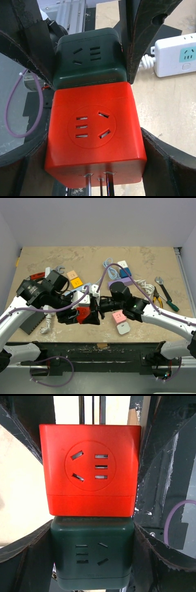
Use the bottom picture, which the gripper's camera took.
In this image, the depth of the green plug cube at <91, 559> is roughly 0.12 metres.
